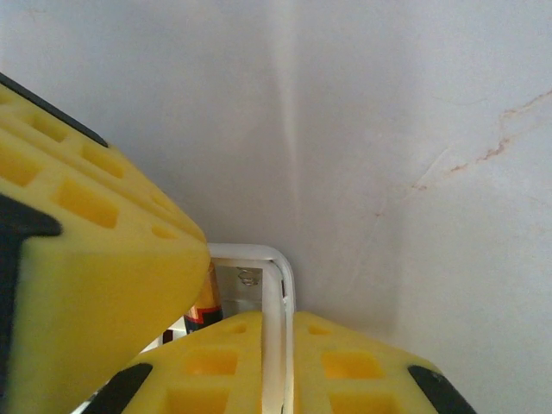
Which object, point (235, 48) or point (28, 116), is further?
point (235, 48)

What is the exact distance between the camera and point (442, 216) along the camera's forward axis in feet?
0.271

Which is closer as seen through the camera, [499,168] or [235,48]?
[499,168]

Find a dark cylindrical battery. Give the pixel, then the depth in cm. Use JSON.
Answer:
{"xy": [205, 304], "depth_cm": 8.8}

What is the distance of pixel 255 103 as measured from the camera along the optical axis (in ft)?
0.349

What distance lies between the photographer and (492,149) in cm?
7.9

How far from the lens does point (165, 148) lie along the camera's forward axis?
0.121m

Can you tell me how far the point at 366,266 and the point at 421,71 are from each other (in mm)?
52

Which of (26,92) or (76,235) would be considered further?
(26,92)

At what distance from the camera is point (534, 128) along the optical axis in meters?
0.076

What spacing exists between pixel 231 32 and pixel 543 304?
11.4cm

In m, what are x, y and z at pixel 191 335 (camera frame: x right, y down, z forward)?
(-0.018, 0.029, 0.075)

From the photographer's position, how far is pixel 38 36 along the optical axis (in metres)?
0.157

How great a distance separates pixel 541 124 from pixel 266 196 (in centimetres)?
7.0

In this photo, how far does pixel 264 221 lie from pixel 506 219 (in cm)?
6.2

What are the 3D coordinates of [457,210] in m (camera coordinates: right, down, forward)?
(0.044, 0.001, 0.081)

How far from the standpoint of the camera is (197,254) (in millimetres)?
67

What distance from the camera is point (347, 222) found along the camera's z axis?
92 mm
